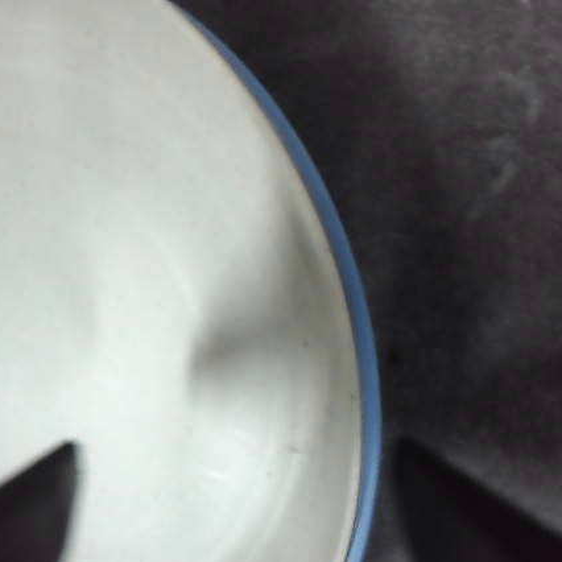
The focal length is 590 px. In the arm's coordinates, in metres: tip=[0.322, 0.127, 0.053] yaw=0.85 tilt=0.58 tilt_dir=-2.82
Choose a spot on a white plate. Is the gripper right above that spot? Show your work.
White plate: pixel (67, 240)
Going straight down, the gripper lands at: (274, 437)
Gap right in the image ~ -0.058 m
Gap up in the image ~ 0.045 m
Image right, in the arm's axes = (cos(yaw), sin(yaw)) = (cos(0.85), sin(0.85)) = (0.660, 0.751)
Image up, in the arm's axes = (-sin(yaw), cos(yaw)) = (-0.751, 0.660)
Move = gap right * image right + gap up * image up = -0.058 * (0.660, 0.751) + 0.045 * (-0.751, 0.660) = (-0.072, -0.014) m
Goal = tip + move = (0.322, 0.127) + (-0.072, -0.014) = (0.250, 0.113) m
Distance to move = sqrt((-0.072)**2 + (-0.014)**2) = 0.073 m
Lined up (within 0.02 m)? 0.073 >= 0.02, so no
